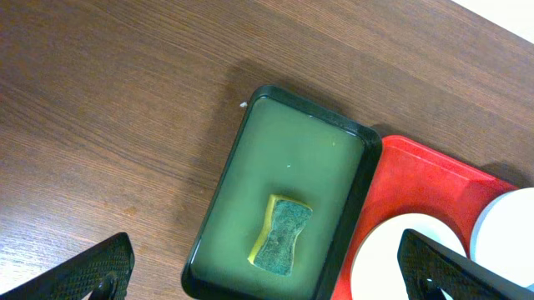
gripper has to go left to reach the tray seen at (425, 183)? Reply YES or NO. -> NO
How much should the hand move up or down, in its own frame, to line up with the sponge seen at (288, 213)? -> Down 152 mm
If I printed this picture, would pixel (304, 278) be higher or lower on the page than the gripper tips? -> Lower
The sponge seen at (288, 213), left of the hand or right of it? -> Right
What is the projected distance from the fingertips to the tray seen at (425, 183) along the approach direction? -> 279 mm
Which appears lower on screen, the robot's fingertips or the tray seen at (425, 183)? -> The robot's fingertips
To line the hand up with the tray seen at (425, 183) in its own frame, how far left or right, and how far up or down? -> Right 242 mm, then down 156 mm
